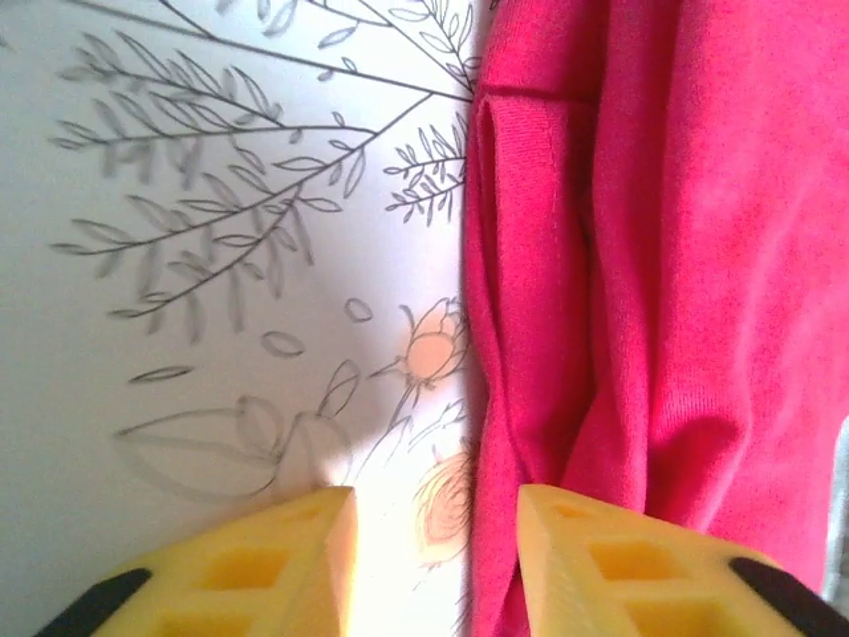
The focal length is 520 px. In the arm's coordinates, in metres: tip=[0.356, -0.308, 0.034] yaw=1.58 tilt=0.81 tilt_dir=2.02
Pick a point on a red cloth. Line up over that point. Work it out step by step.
Red cloth: pixel (658, 195)
Where the gripper would land: (387, 482)
Error right in the image ~ 0.039 m
Error up in the image ~ 0.056 m
Image right, in the arm's axes = (cos(yaw), sin(yaw)) = (cos(1.58), sin(1.58)) = (-0.009, 1.000)
Image up, in the arm's axes = (-sin(yaw), cos(yaw)) = (-1.000, -0.009)
Move = error right * image right + error up * image up = 0.039 * (-0.009, 1.000) + 0.056 * (-1.000, -0.009) = (-0.056, 0.038) m
New position = tip + move = (0.356, -0.308) + (-0.056, 0.038) = (0.300, -0.270) m
Length of the move = sqrt((-0.056)**2 + 0.038**2) = 0.068 m
Already lined up (within 0.02 m)? 0.068 >= 0.02, so no
